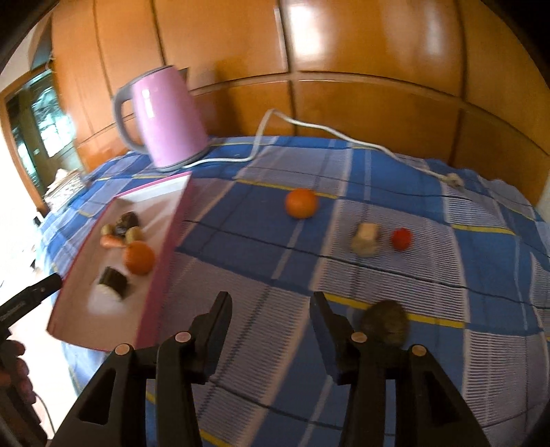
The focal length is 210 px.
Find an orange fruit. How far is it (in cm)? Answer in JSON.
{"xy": [300, 202], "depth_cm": 23.9}
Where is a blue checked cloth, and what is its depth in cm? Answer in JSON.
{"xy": [443, 283], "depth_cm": 16.4}
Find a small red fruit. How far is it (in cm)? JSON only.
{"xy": [402, 238], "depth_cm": 19.4}
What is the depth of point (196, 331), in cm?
7.7
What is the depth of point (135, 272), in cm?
20.0
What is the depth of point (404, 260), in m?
0.194
